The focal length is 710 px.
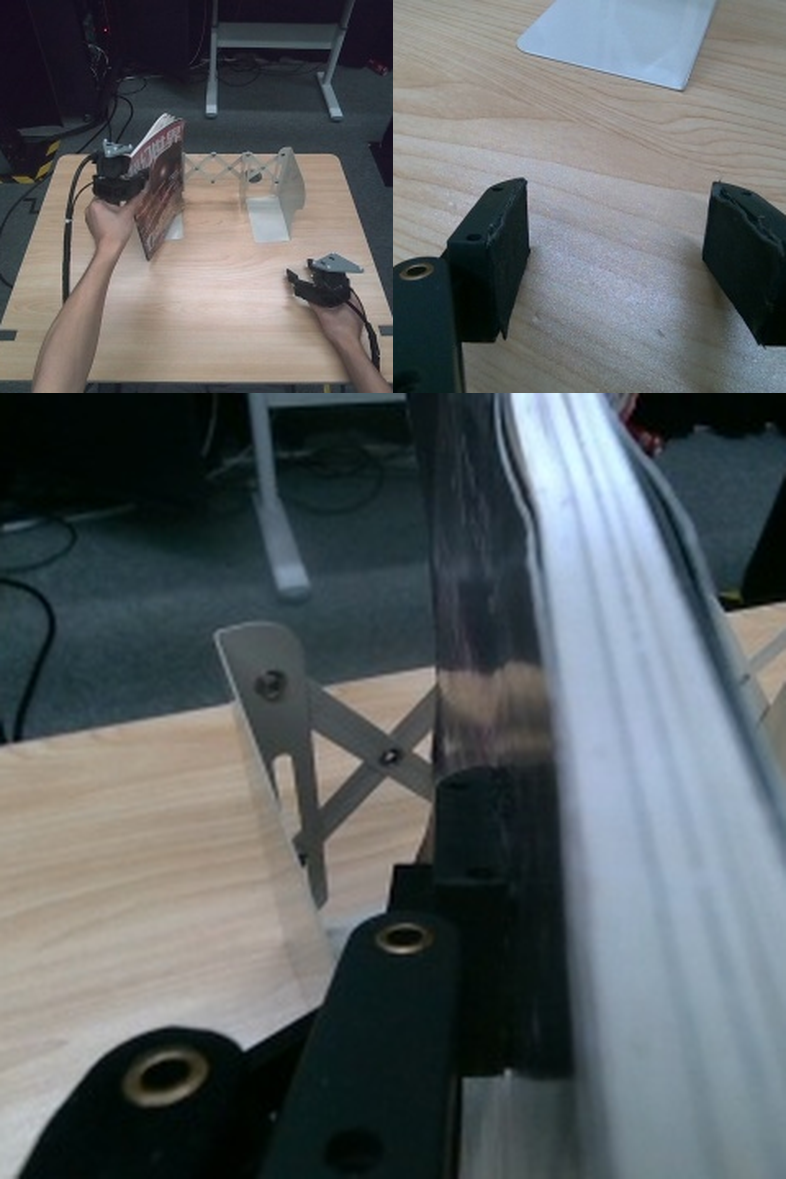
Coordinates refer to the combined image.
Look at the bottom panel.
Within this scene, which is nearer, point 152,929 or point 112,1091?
point 112,1091

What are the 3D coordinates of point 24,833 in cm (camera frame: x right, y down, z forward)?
(-17.8, 2.3, 35.9)

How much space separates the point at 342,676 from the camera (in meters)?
1.385

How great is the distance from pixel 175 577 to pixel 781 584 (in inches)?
50.22

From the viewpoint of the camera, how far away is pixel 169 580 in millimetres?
1560

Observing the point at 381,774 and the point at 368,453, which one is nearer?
the point at 381,774

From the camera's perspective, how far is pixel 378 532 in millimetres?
1711

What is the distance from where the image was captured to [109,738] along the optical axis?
40.0 cm

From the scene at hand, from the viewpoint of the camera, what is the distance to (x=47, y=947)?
0.321 m

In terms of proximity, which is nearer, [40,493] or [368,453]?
[40,493]

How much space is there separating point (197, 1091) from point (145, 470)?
1.655m

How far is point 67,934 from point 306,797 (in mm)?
144

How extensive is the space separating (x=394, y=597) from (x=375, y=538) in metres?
0.229

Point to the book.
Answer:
(640, 823)

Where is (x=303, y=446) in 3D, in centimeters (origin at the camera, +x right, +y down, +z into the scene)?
(-24.1, -92.3, 195.4)

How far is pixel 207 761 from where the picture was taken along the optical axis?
1.283 feet

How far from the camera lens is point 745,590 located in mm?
1486

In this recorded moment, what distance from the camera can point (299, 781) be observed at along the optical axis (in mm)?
251
